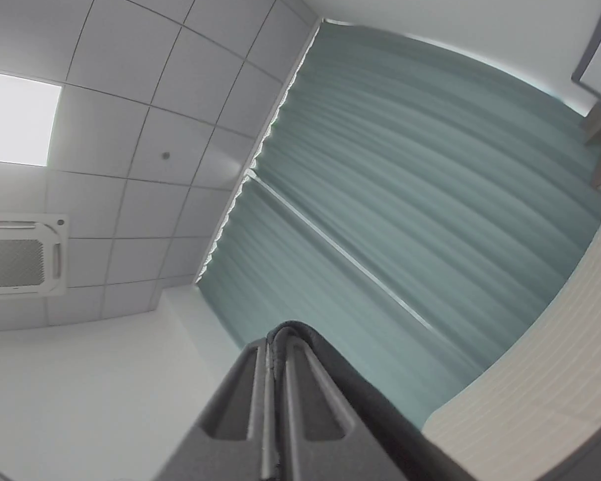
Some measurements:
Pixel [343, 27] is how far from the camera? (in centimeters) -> 182.3 centimeters
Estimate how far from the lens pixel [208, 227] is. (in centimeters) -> 273.9 centimeters
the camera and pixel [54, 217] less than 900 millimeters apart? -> No
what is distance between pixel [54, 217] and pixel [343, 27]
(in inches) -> 113.2 inches
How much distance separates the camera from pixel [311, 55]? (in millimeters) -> 2042 millimeters
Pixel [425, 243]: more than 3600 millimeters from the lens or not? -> No
